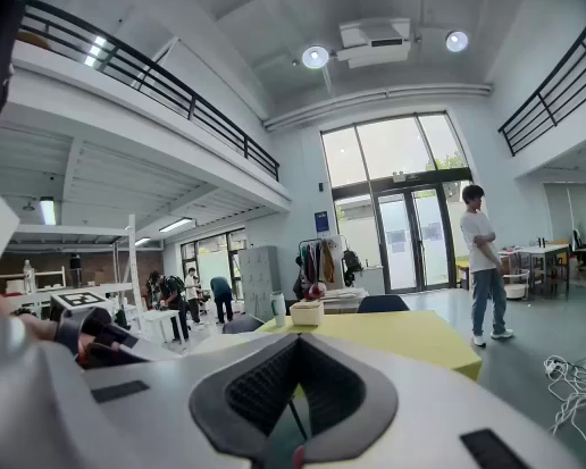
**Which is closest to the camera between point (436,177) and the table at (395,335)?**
the table at (395,335)

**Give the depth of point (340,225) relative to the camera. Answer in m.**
4.076m

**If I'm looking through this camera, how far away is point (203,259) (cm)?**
561.9cm

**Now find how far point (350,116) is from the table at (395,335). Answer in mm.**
4863mm

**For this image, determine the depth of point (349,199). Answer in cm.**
405.5cm

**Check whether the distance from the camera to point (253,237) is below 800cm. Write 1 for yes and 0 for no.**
1

